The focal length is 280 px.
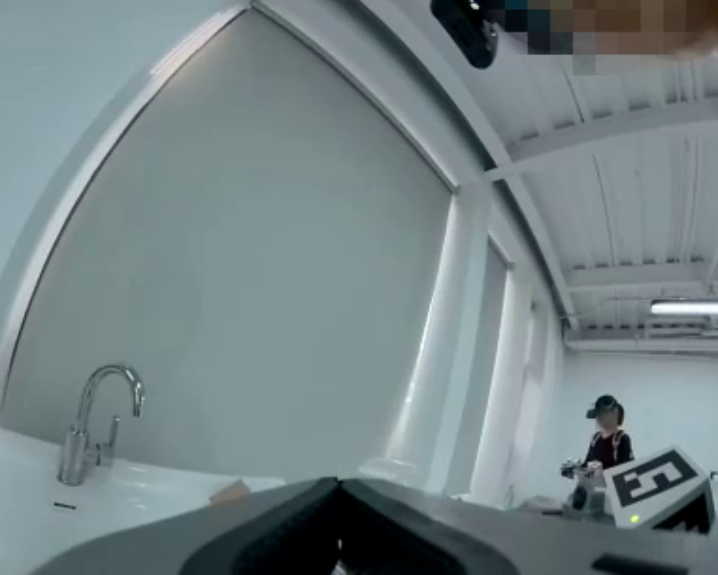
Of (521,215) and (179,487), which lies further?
(521,215)

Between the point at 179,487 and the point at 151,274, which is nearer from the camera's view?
the point at 179,487

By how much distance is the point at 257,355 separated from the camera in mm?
861

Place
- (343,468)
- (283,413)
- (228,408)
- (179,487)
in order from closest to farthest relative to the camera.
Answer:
1. (179,487)
2. (228,408)
3. (283,413)
4. (343,468)

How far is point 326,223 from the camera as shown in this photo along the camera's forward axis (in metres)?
1.148

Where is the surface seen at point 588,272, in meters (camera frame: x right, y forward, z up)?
(2.507, 2.716, 0.261)

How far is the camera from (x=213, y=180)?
84.7 centimetres

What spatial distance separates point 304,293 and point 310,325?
12.0 centimetres

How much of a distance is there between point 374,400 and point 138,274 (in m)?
1.035

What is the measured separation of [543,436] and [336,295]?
297.6 cm

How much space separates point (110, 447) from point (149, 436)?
0.236 metres

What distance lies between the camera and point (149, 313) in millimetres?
660

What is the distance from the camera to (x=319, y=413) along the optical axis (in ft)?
3.262

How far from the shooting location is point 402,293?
4.699 feet

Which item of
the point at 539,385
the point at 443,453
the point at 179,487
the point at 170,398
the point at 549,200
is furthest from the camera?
the point at 539,385

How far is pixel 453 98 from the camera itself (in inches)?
60.58

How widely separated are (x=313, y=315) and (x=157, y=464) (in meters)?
0.719

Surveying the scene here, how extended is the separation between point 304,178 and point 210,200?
39.7 cm

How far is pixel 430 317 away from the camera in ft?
5.233

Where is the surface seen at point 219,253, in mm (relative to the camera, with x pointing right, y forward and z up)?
(-428, 829, 116)

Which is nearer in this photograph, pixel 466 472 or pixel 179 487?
pixel 179 487

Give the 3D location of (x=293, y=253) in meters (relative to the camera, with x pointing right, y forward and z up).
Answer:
(-0.236, 1.017, 0.126)

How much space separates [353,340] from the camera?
1.168m
